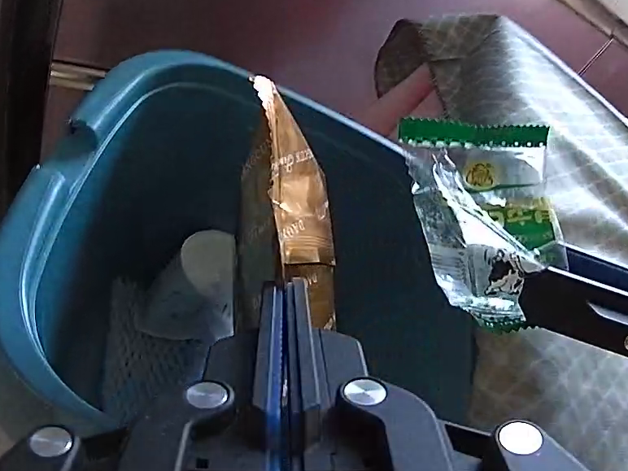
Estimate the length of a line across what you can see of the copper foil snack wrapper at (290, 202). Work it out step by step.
Actual size ≈ 2.5 cm
Endpoints: (241, 202), (328, 202)
Apparent size = 328 - 241 = 87 px
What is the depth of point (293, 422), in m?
0.078
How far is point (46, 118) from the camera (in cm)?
57.7
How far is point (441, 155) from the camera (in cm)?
17.1
